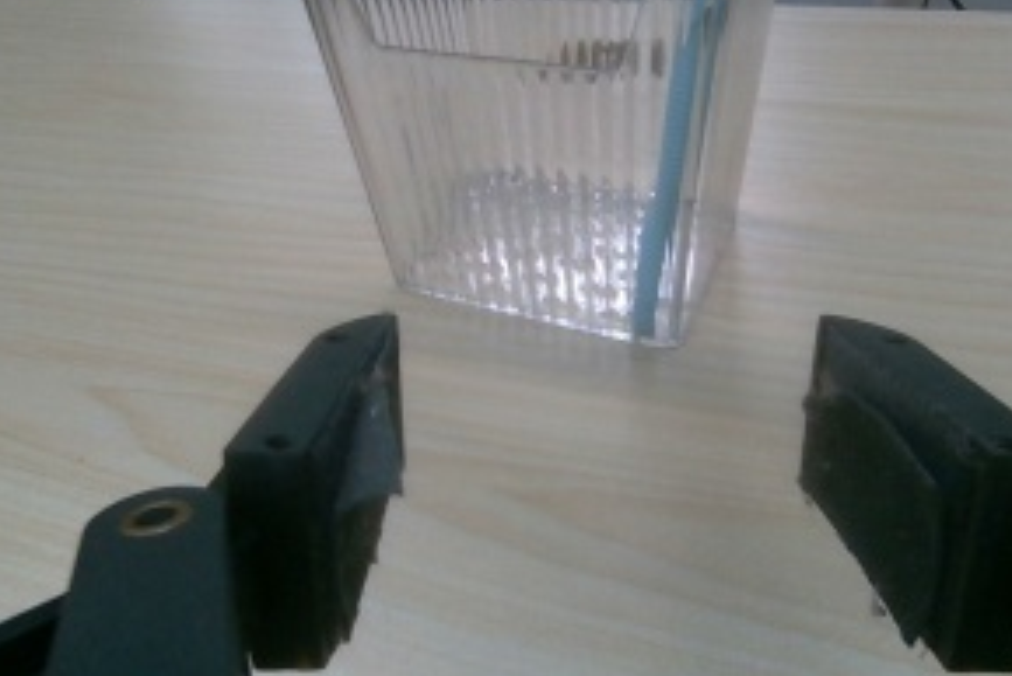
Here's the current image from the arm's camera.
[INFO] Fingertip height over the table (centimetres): 7.7
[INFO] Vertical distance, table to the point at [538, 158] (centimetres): 6.1
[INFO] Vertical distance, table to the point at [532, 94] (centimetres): 7.9
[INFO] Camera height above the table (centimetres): 15.8
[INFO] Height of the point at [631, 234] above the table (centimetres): 4.3
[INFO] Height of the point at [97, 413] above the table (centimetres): 0.0
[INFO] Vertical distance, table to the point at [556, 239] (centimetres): 3.6
